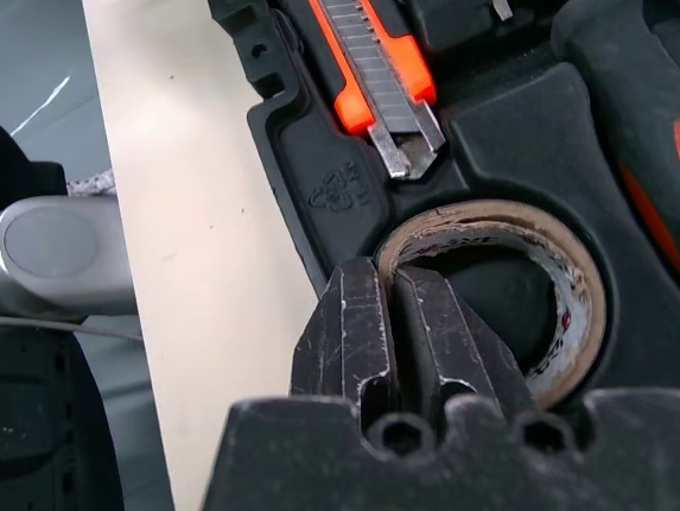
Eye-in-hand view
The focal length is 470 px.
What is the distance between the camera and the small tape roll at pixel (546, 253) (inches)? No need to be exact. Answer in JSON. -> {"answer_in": 4}
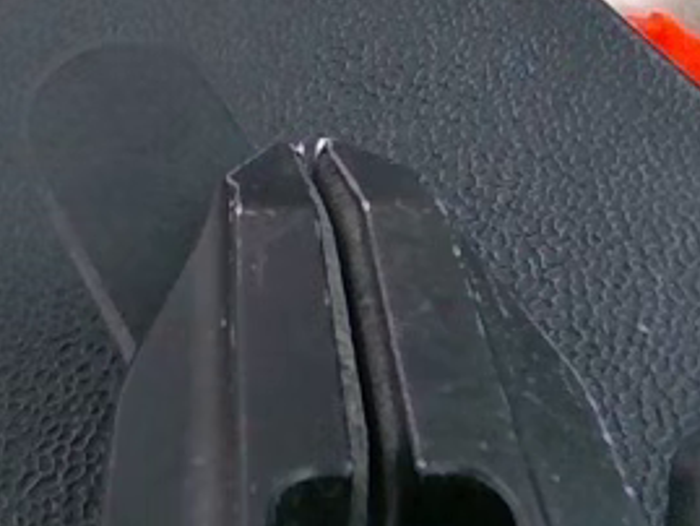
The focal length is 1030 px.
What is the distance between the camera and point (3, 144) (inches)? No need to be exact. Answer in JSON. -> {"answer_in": 4}
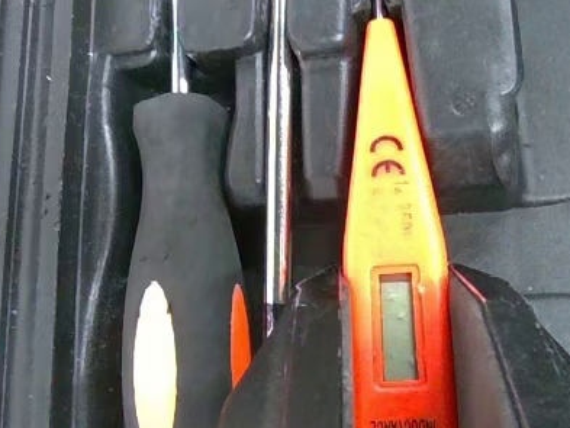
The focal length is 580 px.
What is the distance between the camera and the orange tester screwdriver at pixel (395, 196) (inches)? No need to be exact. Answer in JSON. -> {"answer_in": 4}
